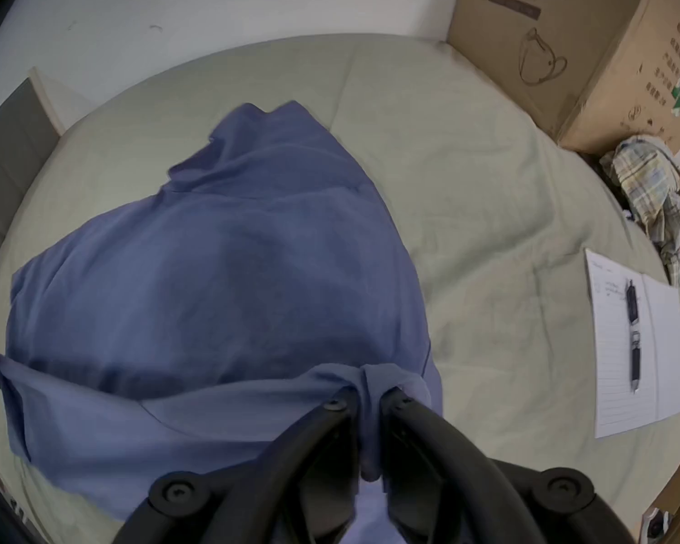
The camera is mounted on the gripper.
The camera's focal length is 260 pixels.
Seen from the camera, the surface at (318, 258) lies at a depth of 199 mm.
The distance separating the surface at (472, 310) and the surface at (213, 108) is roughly 465 mm.
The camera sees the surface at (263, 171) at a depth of 242 mm.
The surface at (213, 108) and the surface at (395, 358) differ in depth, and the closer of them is the surface at (395, 358).
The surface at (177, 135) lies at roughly 315 mm from the camera.
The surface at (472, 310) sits 185 mm from the camera.
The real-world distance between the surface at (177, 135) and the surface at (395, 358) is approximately 421 mm.
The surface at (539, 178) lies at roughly 257 mm from the camera.
